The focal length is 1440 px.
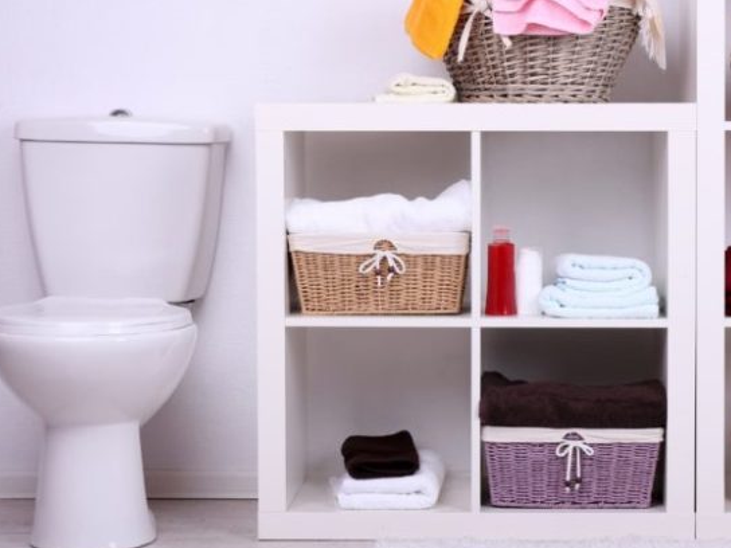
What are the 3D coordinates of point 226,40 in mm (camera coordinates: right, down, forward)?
(-293, -491, 3043)

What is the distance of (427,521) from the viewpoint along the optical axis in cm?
270

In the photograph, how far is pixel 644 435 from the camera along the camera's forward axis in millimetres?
2671

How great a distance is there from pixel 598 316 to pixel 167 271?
0.88 metres

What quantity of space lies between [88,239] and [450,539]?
0.94 metres

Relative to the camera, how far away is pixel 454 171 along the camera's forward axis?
304cm

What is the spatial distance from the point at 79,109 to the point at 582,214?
42.7 inches

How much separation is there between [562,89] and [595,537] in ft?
2.74

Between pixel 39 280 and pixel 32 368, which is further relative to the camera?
pixel 39 280

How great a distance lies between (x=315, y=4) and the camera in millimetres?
3024

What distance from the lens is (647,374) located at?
3.01m

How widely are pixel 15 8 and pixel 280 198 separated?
82 cm

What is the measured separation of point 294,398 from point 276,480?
0.69ft

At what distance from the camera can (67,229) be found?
2.90m

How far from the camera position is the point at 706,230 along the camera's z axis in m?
2.64

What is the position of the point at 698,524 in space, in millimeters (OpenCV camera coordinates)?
(617, 465, 2675)

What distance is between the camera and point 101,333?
2492 millimetres

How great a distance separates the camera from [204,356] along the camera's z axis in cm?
310

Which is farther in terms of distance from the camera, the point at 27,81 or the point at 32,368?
the point at 27,81

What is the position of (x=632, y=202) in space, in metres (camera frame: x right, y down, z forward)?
(0.56, -0.15, 3.00)
